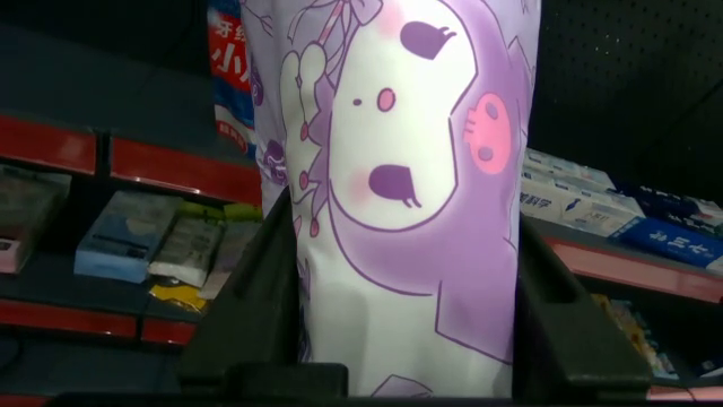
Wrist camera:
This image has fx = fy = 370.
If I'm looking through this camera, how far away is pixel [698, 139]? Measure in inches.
32.3in.
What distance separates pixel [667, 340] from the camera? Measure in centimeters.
102.2cm.
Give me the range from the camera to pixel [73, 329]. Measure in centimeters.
67.9cm.
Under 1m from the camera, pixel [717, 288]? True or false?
True.
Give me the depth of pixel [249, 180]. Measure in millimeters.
409mm.
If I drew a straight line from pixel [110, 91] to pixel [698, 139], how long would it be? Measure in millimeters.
1108mm.
